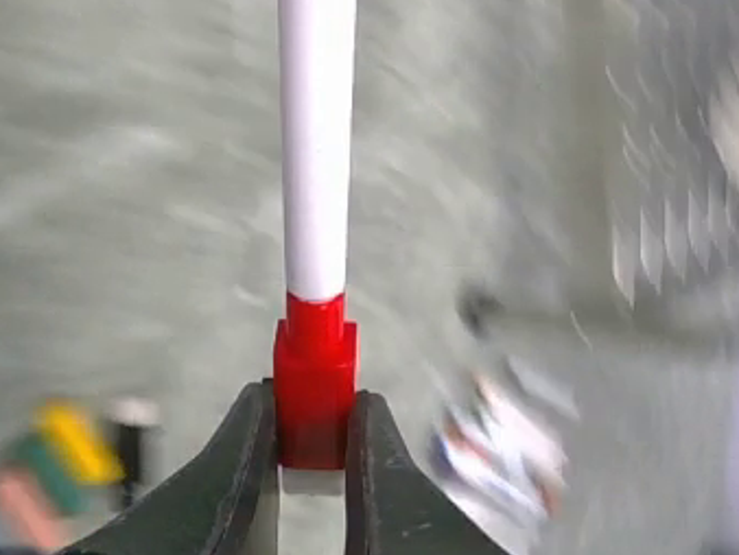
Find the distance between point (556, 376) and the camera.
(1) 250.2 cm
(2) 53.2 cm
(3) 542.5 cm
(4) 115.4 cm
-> (2)
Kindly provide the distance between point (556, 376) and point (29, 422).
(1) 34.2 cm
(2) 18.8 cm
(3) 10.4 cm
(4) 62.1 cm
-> (1)
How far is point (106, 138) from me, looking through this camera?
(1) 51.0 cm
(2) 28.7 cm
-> (2)
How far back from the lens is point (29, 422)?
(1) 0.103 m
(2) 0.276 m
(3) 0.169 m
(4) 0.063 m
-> (2)
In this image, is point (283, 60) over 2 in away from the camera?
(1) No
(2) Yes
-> (2)
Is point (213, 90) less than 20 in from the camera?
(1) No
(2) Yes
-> (2)
